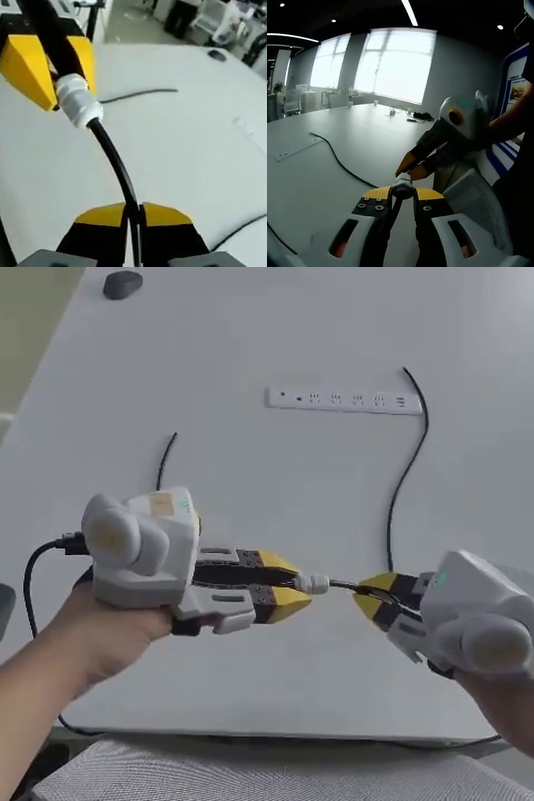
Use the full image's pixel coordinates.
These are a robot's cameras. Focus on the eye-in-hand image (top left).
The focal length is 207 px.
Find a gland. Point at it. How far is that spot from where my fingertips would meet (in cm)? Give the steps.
Where the fingertips would meet: pixel (131, 198), depth ≈ 12.5 cm
Gland: pixel (77, 102), depth ≈ 10.7 cm
Forward = object depth - fingertip depth = 10.7 - 12.5 = -1.8 cm
Right of the fingertips ≈ -2.9 cm
Down from the fingertips ≈ -6.3 cm
Straight-line distance = √(forward² + right² + down²) = √((-1.8)² + (-2.9)² + (-6.3)²) = 7.2 cm
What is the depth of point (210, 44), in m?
2.681
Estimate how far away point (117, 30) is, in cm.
298.3
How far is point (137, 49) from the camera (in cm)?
72.6
